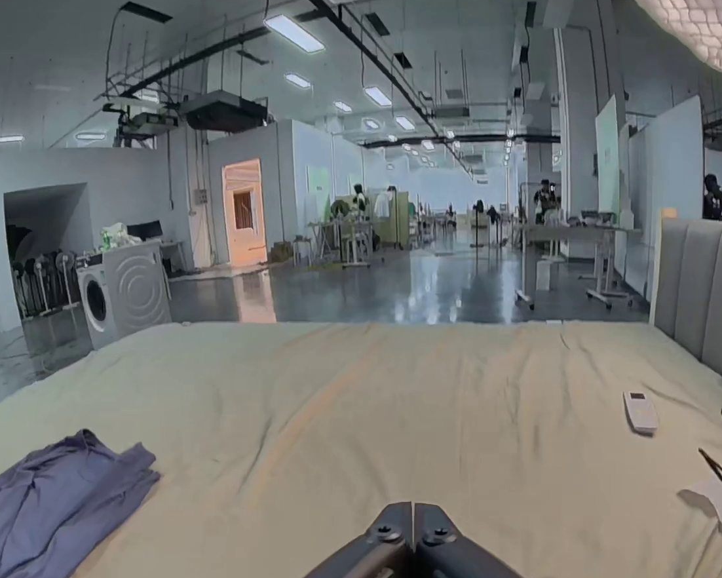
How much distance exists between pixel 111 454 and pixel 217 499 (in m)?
0.282

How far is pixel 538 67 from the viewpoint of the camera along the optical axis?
5.800 m

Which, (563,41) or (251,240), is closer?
(563,41)

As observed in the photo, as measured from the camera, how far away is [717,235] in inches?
22.97

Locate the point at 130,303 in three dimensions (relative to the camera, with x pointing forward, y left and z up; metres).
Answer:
(2.621, 1.826, -0.046)

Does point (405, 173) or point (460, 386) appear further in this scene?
point (405, 173)

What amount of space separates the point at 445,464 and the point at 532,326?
70.4 cm

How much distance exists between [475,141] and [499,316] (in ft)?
16.525

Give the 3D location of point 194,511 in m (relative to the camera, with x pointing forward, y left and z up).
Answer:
(0.410, 0.237, -0.284)

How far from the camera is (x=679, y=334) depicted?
2.444ft

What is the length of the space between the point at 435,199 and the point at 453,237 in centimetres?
84.1

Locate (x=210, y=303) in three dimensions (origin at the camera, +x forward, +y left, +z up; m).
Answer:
(4.570, 1.931, -0.140)

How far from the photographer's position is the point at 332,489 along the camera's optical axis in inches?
17.52

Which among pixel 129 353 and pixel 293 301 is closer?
pixel 129 353

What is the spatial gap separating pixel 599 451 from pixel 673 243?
743 mm

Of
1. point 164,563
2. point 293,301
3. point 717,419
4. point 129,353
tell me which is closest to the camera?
point 164,563

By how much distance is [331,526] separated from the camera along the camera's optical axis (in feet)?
1.243

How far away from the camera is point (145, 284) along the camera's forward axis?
2765 millimetres

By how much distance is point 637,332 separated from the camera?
0.878m

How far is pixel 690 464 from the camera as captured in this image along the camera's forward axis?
346mm

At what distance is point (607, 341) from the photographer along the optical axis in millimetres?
843

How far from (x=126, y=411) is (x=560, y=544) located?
0.872 metres

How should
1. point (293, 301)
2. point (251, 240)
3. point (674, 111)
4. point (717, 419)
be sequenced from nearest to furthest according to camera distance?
1. point (717, 419)
2. point (674, 111)
3. point (293, 301)
4. point (251, 240)
